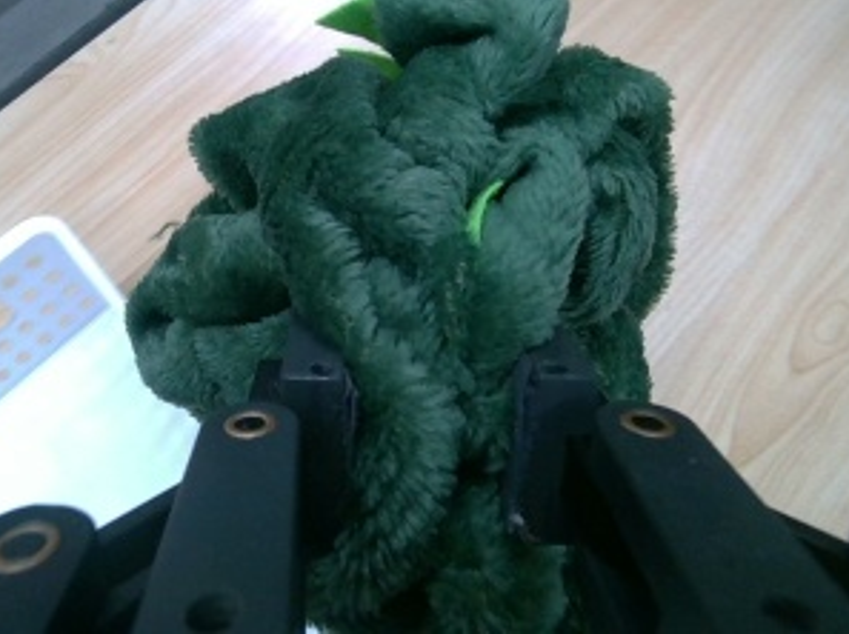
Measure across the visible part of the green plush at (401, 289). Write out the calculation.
Actual size ≈ 11.1 cm
Opposite edges: (135, 289), (661, 289)
Size in pixels = 661 - 135 = 526 px
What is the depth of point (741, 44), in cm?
35.9
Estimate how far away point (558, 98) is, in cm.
9.0
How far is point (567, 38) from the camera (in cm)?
37.9
